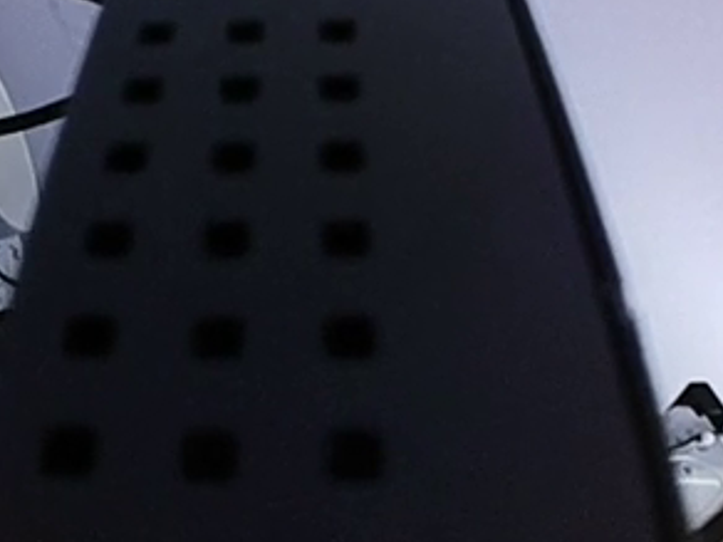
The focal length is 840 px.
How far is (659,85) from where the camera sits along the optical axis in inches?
29.76

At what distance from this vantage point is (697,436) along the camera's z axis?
463 mm

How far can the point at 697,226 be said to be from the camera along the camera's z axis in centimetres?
78.3

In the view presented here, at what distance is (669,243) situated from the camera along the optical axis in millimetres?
781

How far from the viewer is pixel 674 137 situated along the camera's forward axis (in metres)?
0.766

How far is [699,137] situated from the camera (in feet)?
2.525
